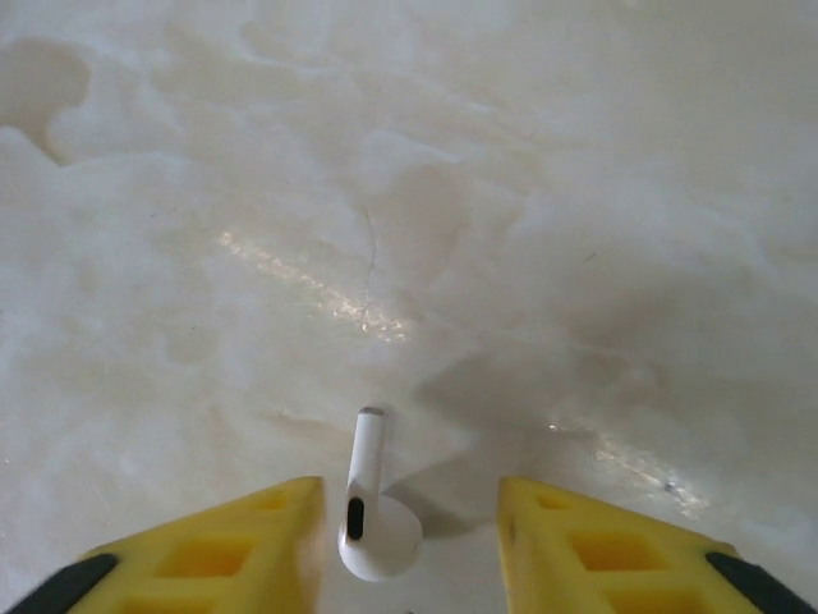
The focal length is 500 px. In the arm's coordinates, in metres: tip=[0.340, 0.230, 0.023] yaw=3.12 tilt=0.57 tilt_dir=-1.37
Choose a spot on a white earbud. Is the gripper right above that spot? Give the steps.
White earbud: at (381, 534)
Spot straight below the gripper: (420, 486)
Gap right in the picture ≈ -0.005 m
Gap up in the picture ≈ -0.005 m
Picture right, in the arm's axes = (cos(yaw), sin(yaw)) = (cos(3.12), sin(3.12)) = (-1.000, 0.022)
Picture up, in the arm's axes = (-sin(yaw), cos(yaw)) = (-0.022, -1.000)
Move = gap right * picture right + gap up * picture up = -0.005 * (-1.000, 0.022) + (-0.005) * (-0.022, -1.000) = (0.005, 0.005) m
Target = tip + move = (0.340, 0.230) + (0.005, 0.005) = (0.345, 0.235) m
Length of the move = sqrt(0.005^2 + 0.005^2) = 0.007 m
Lined up (within 0.02 m)? 0.007 < 0.02, so yes
